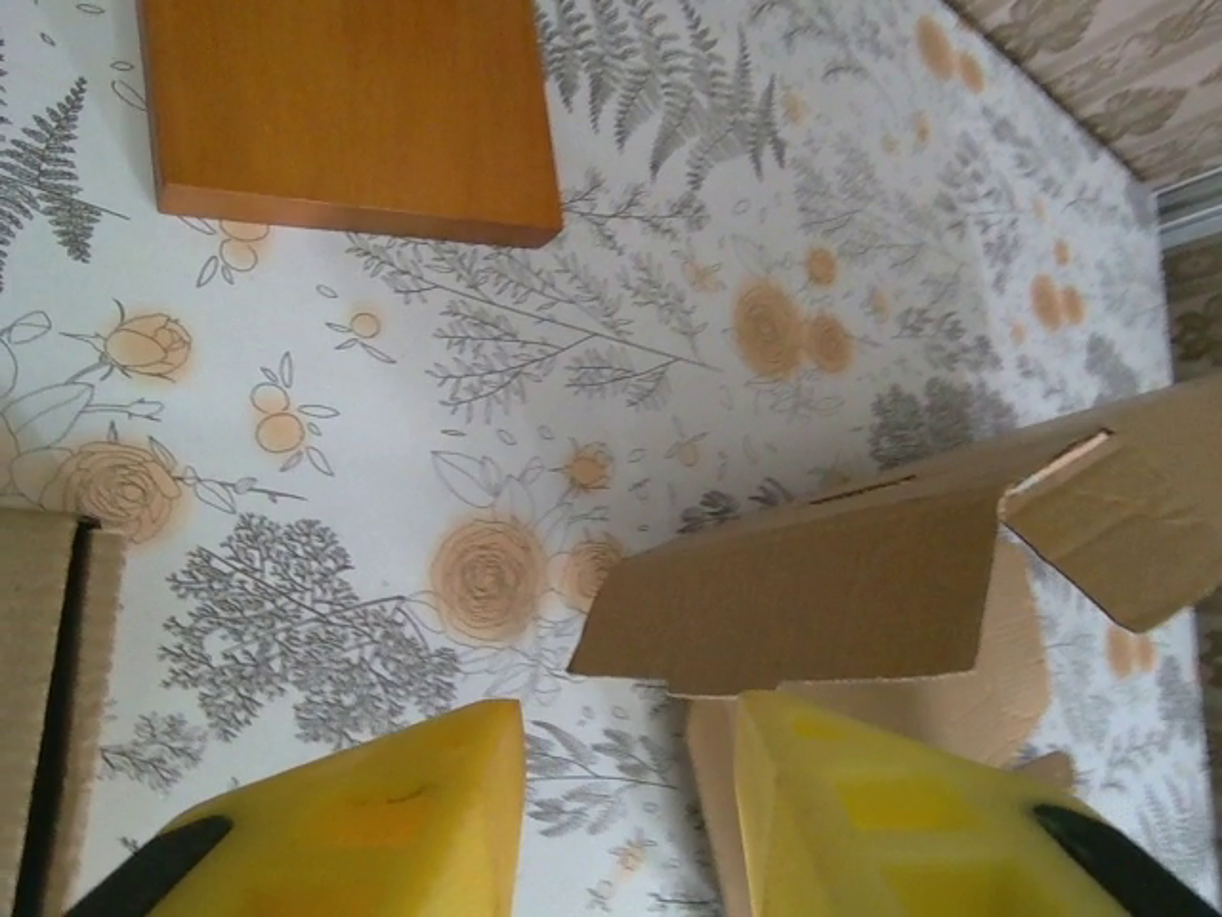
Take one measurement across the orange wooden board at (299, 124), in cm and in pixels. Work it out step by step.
Physical span ≈ 12.1 cm
Edges: (149, 124), (548, 124)
Span in the image = 548 - 149 = 399 px
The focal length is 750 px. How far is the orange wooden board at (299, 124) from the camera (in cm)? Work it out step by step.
Depth = focal length × physical span / span in the image = 750 × 12.1 / 399 = 22.7 cm
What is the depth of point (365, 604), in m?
0.218
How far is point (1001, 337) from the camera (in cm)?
46.0
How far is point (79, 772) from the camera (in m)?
0.142
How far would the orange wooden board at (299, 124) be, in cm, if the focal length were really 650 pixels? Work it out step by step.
Depth = focal length × physical span / span in the image = 650 × 12.1 / 399 = 19.7 cm
